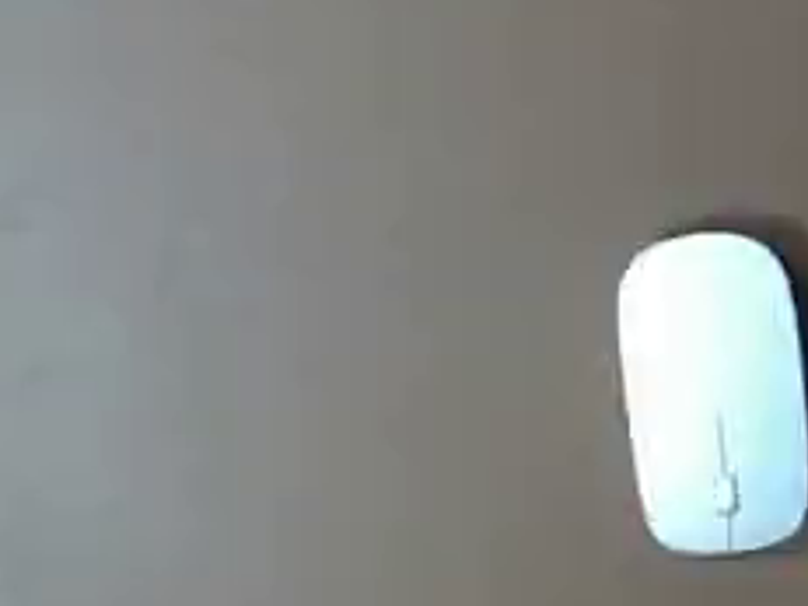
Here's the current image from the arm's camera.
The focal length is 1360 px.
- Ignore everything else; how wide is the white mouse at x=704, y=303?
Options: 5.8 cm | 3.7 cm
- 5.8 cm
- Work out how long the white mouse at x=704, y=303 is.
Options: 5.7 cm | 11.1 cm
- 11.1 cm
